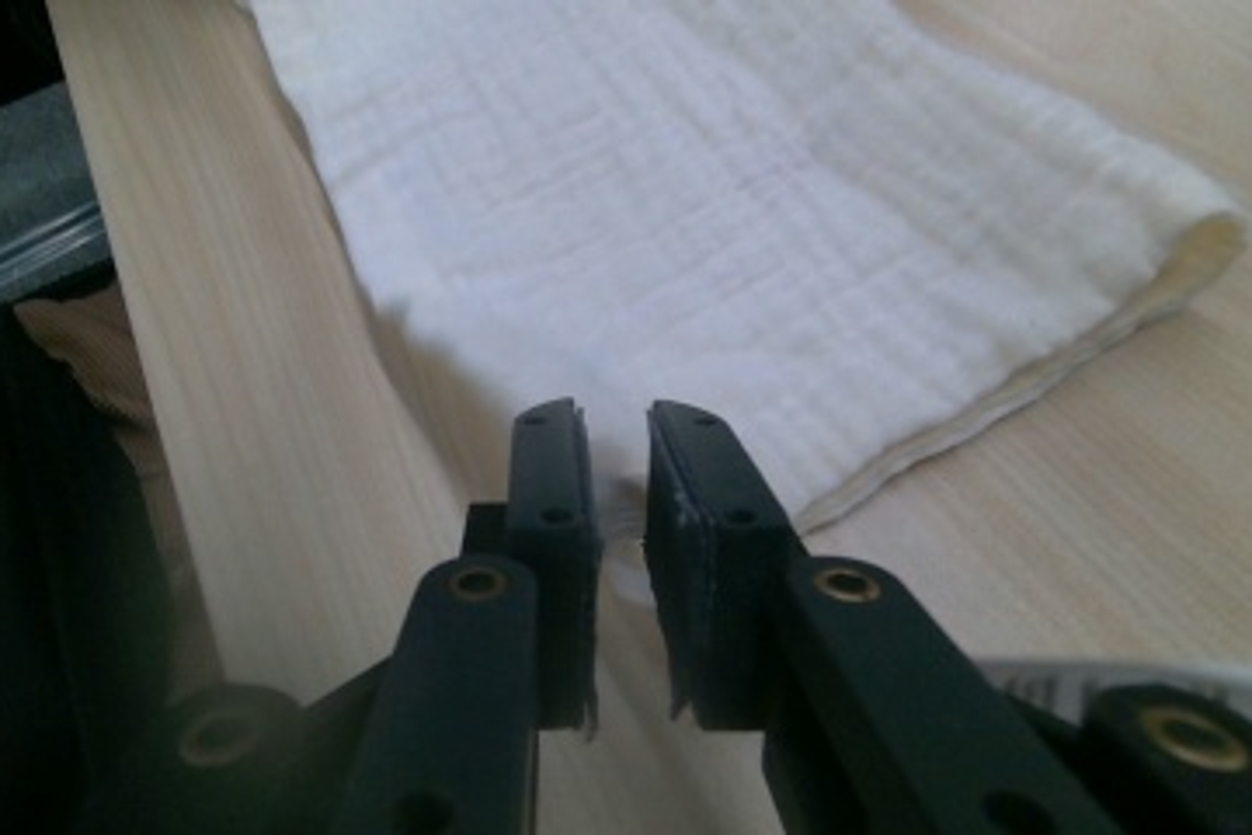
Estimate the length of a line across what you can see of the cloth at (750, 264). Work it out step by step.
Actual size ≈ 17.7 cm
Edge pixels: (356, 264), (1225, 264)
Size in the image = 1225 - 356 = 869 px
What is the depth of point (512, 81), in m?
0.21
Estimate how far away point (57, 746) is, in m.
0.17
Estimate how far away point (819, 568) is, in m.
0.07
